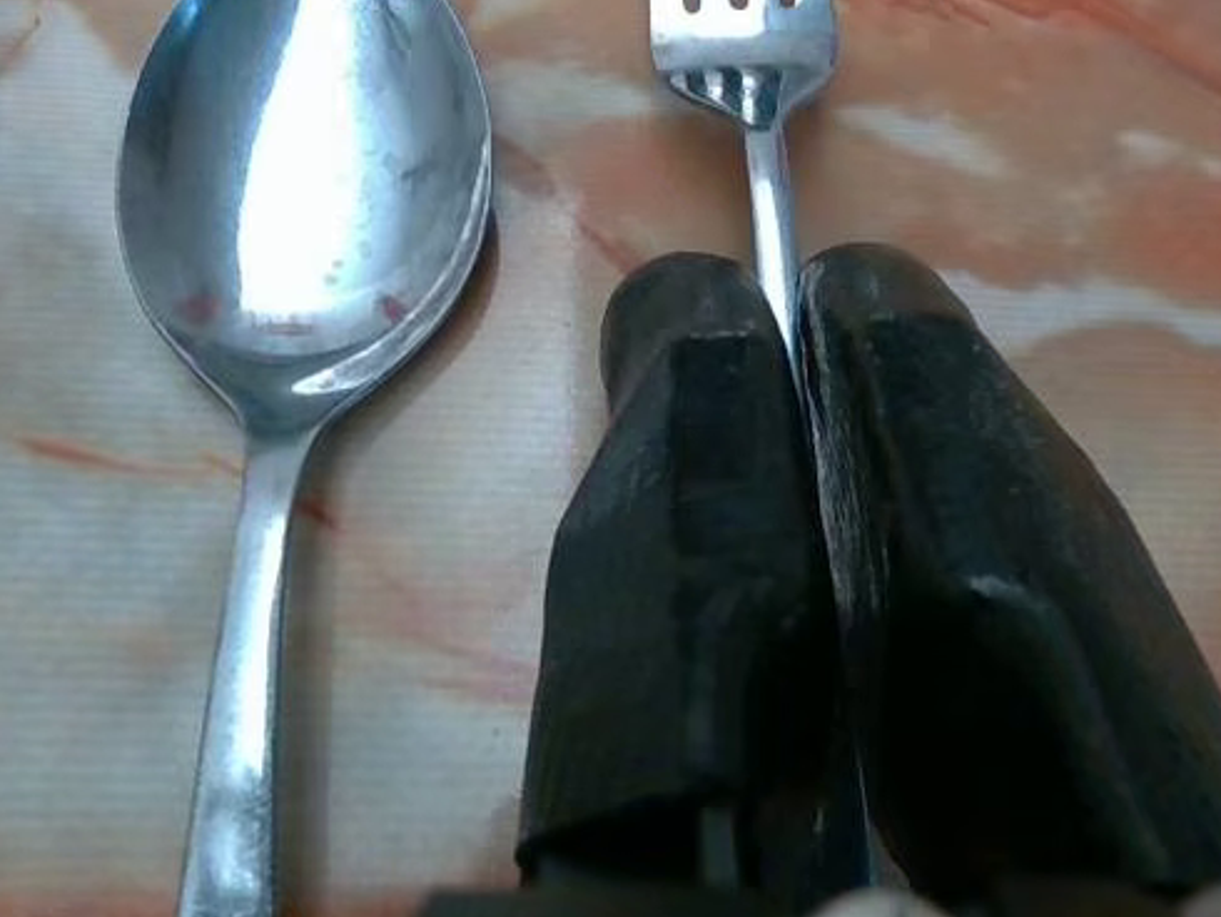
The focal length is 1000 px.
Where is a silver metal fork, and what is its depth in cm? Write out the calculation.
Location: (746, 61)
Endpoints: (654, 58), (836, 48)
Apparent span = sqrt((836 - 654)**2 + (58 - 48)**2) = 182 px
Real span ~ 2.3 cm
Distance from the camera = focal length * real span / apparent span = 1000 * 2.3 / 182 = 12.6 cm
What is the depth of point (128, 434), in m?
0.109
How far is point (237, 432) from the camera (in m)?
0.110
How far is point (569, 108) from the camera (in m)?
0.126
